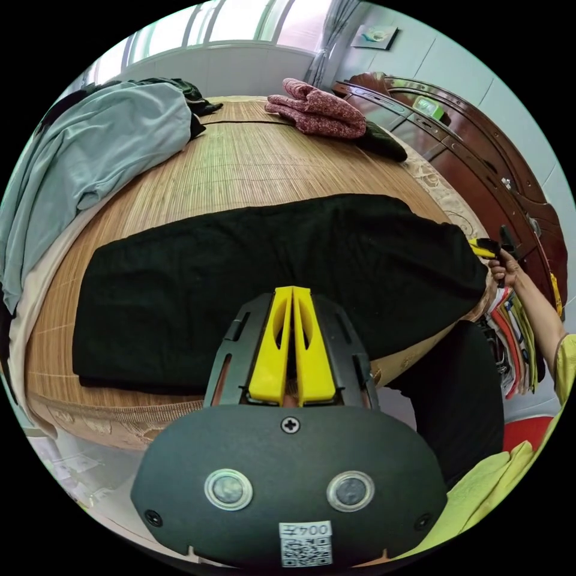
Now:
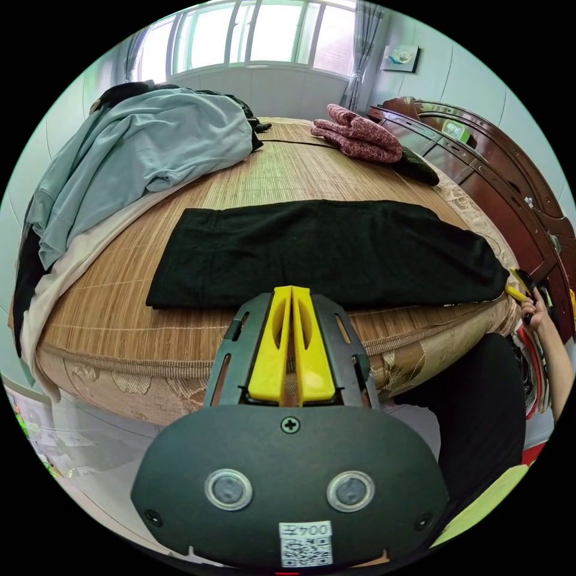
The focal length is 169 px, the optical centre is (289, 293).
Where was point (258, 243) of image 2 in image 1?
[178, 265]
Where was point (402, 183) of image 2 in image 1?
[365, 160]
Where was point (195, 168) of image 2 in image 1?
[124, 172]
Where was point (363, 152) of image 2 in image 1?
[321, 128]
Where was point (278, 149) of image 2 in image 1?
[222, 132]
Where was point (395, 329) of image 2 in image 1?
hidden
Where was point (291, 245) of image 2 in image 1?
[215, 262]
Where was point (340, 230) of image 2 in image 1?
[278, 230]
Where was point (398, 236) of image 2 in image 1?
[353, 228]
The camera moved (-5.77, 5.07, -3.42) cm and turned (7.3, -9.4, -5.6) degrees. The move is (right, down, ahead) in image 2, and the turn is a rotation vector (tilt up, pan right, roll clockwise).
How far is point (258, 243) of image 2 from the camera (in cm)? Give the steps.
In image 1: (178, 265)
Lens distortion: too large to triangulate
Depth by eye ≈ 23.8 cm
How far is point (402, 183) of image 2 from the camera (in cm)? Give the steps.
In image 1: (365, 160)
Lens distortion: too large to triangulate
Depth by eye ≈ 52.7 cm
